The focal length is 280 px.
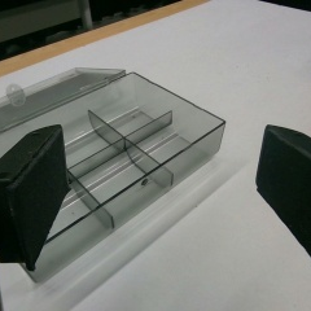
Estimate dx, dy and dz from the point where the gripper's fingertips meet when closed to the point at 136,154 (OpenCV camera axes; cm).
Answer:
(-2.2, -0.3, 14.0)

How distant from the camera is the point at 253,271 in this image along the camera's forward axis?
19.1cm

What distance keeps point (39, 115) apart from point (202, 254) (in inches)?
7.22

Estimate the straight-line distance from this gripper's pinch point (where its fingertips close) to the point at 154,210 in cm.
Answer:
12.4

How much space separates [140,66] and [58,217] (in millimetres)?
273

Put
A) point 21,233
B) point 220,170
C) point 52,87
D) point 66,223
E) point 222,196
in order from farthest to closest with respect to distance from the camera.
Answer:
point 52,87
point 220,170
point 222,196
point 66,223
point 21,233

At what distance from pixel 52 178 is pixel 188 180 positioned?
0.567ft

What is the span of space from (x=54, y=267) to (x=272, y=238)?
155 millimetres

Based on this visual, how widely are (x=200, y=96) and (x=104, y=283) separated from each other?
0.818 ft

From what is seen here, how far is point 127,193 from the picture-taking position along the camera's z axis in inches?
7.50

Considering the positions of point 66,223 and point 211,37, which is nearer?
point 66,223

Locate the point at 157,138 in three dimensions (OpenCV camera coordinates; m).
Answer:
(0.002, -0.018, 0.286)

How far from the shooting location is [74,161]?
10.57 inches

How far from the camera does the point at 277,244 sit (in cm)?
20.6

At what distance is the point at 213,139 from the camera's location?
0.238 metres

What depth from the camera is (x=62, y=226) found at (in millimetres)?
216

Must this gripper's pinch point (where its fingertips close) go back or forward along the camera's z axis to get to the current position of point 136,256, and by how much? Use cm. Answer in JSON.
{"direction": "forward", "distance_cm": 8.8}

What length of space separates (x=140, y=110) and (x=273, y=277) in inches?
8.37

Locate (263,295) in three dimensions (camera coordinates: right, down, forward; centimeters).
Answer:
(6.8, 8.9, 18.0)

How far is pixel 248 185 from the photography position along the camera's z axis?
0.811ft

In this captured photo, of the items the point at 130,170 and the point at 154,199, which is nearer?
the point at 154,199

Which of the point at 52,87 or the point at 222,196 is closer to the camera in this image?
the point at 222,196

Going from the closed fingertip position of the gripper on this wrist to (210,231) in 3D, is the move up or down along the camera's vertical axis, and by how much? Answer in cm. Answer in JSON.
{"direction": "down", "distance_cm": 5.5}

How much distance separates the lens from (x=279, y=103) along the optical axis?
341 mm

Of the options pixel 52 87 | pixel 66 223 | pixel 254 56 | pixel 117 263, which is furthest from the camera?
pixel 254 56

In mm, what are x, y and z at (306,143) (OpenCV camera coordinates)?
(48, -4, 92)

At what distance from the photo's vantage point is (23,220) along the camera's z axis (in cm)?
7.4
